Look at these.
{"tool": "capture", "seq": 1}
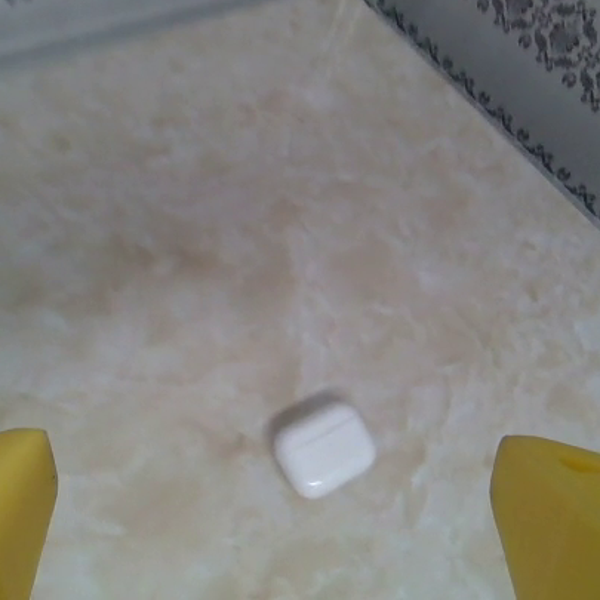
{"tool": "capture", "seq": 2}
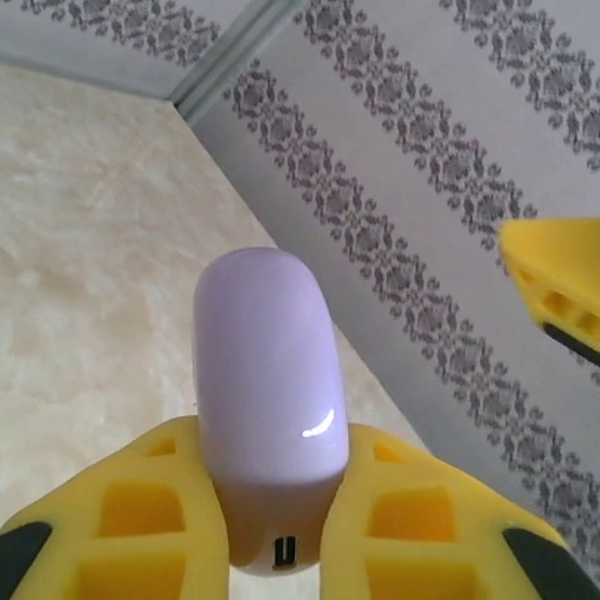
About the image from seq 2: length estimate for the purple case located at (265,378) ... 44mm
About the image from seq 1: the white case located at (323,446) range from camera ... 345mm
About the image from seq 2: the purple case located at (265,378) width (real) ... 20mm
